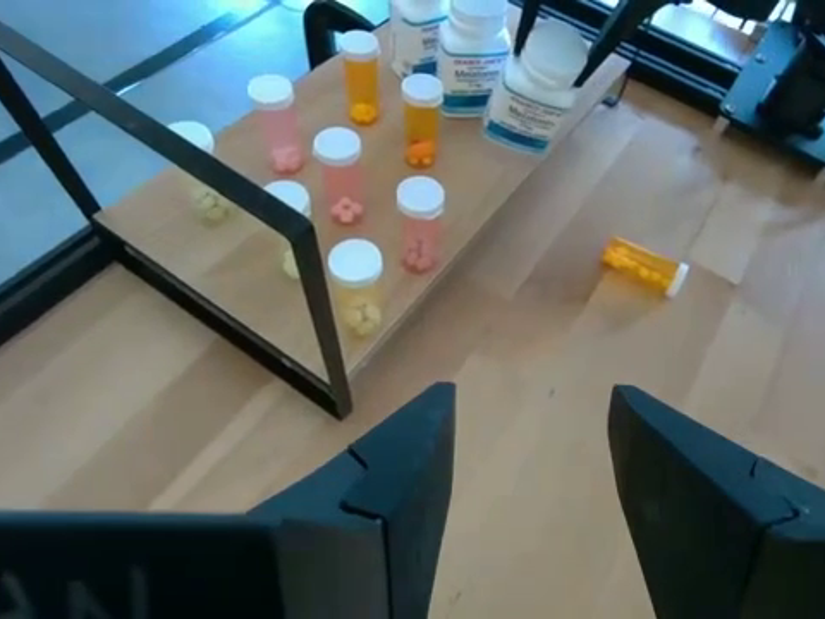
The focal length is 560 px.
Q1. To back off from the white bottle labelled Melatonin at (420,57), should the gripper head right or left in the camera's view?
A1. Right.

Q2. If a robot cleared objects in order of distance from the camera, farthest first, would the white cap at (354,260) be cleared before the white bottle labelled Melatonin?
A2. No.

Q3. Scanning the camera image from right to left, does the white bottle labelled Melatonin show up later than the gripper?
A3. Yes.

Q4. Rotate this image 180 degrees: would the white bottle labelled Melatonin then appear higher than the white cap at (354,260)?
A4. No.

